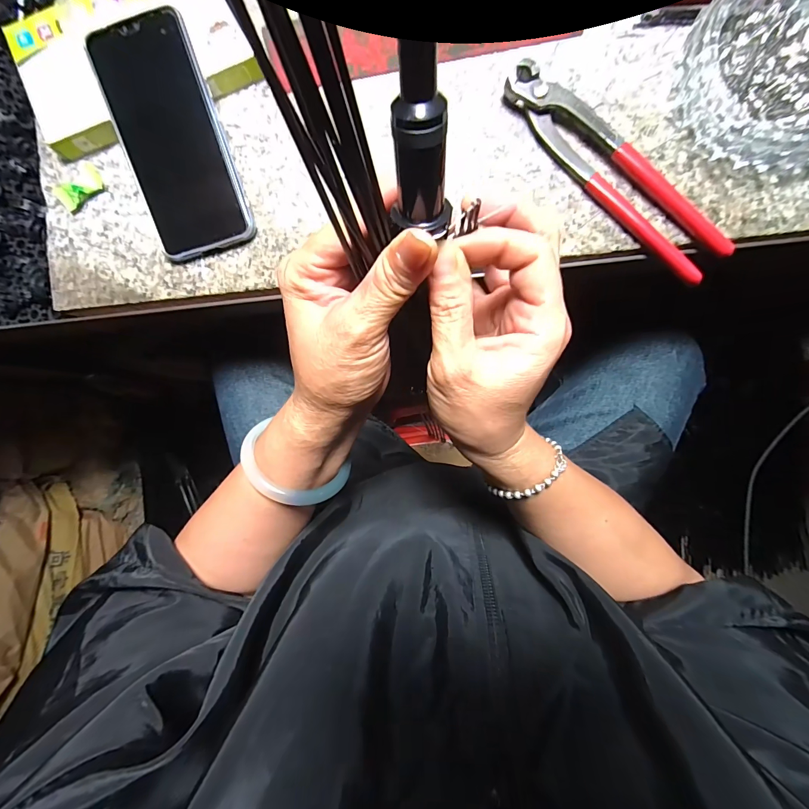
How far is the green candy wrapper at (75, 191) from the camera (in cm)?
28.4
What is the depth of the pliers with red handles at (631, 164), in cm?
26.0
